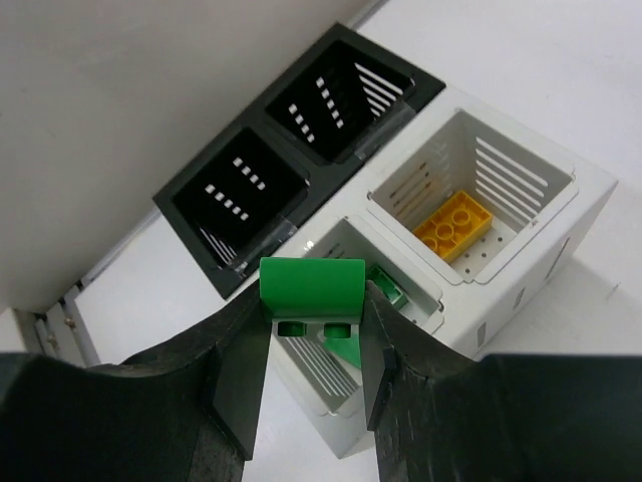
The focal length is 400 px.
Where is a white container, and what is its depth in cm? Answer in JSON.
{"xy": [592, 191], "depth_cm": 18.7}
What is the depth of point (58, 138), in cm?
38.2
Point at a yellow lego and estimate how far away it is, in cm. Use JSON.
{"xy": [453, 226], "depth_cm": 29.2}
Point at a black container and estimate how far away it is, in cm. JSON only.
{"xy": [181, 206], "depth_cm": 27.9}
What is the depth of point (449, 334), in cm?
18.4
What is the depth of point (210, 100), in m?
0.458
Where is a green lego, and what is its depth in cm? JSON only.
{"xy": [311, 288], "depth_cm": 12.0}
